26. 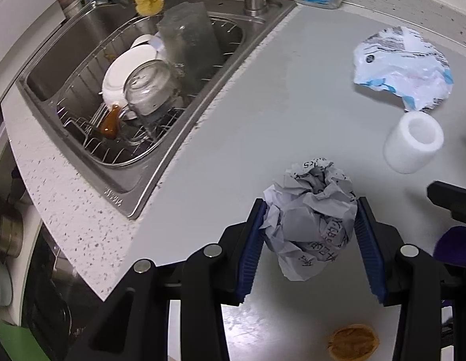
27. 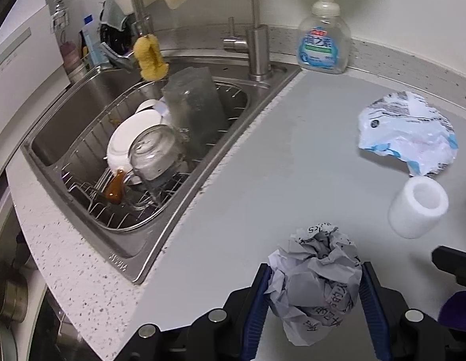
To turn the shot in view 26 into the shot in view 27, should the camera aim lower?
No.
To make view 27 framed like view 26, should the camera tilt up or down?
Down.
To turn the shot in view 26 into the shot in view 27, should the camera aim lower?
No.
